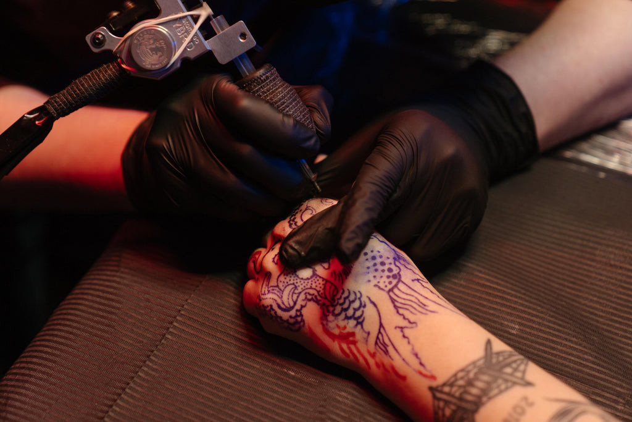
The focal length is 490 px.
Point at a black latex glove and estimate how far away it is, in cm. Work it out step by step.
Pixel: (421, 172)
Edges: (286, 265), (523, 100)
Size in the image = √((523 - 286)² + (265 - 100)²) = 289 px
True size ≈ 20.4 cm
Distance from the camera = focal length · true size / size in the image = 490 · 20.4 / 289 = 34.6 cm
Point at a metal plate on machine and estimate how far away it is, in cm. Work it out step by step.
Pixel: (231, 42)
Edges: (213, 53), (249, 32)
Size in the image = √((249 - 213)² + (53 - 32)²) = 42 px
True size ≈ 2.5 cm
Distance from the camera = focal length · true size / size in the image = 490 · 2.5 / 42 = 29.2 cm
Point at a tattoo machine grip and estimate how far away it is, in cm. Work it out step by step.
Pixel: (282, 102)
Edges: (260, 68), (320, 191)
Size in the image = √((320 - 260)² + (191 - 68)²) = 137 px
True size ≈ 8.7 cm
Distance from the camera = focal length · true size / size in the image = 490 · 8.7 / 137 = 31.1 cm
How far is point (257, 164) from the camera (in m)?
0.319
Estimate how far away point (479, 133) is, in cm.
40.3
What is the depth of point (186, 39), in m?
0.285
